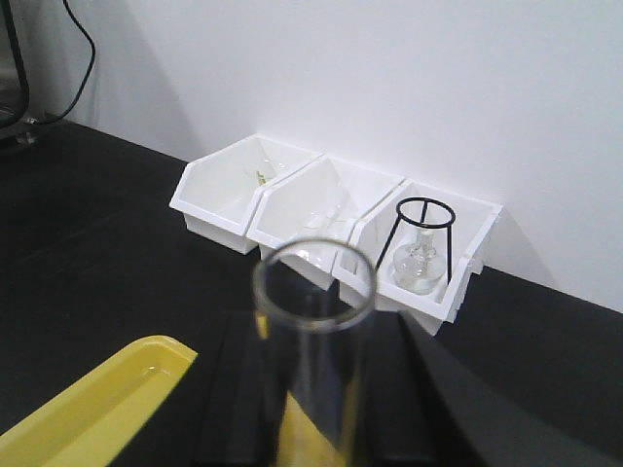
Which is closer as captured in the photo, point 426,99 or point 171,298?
point 171,298

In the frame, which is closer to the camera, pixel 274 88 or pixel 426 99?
pixel 426 99

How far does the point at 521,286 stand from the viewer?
30.00 inches

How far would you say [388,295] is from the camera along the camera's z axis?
63.4 cm

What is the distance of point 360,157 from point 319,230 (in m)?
0.148

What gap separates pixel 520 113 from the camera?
0.681 m

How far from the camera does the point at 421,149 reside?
78.2 centimetres

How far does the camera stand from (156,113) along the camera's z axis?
42.44 inches

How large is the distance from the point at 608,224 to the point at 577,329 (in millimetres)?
154

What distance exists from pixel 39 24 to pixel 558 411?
51.45 inches

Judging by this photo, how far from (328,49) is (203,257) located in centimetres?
39.8

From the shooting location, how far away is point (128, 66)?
3.485ft

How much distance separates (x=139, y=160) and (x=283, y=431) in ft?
3.544

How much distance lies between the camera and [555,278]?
0.754 m

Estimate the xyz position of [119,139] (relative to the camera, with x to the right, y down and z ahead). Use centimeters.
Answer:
(-46.9, -19.3, 118.3)

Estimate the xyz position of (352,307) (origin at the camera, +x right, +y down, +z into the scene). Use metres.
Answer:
(0.054, 0.117, 0.625)

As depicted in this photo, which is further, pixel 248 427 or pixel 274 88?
pixel 274 88

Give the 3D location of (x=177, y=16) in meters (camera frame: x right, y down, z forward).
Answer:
(-0.257, -0.391, 0.933)

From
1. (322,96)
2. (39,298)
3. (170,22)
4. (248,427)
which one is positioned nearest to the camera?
(248,427)

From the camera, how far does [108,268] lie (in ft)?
2.443

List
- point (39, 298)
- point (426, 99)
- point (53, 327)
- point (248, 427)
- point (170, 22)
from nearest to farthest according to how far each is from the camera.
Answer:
point (248, 427)
point (53, 327)
point (39, 298)
point (426, 99)
point (170, 22)

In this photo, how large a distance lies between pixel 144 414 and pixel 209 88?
647 millimetres

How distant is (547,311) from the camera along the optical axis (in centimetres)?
71.3
